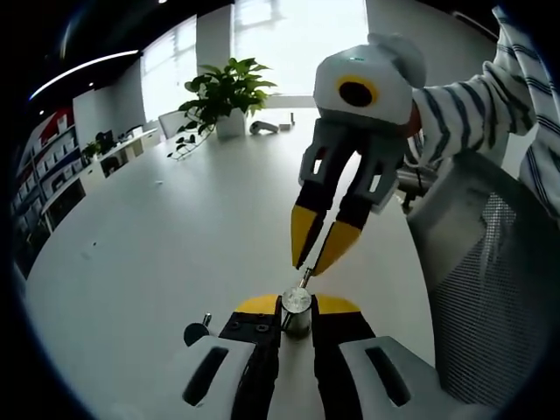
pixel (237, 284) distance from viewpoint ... 18.8 cm
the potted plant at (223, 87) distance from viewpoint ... 57.0 cm
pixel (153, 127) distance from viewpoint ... 268.7 cm
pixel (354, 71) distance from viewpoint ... 8.5 cm
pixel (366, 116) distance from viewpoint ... 11.4 cm
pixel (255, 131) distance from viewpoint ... 72.8 cm
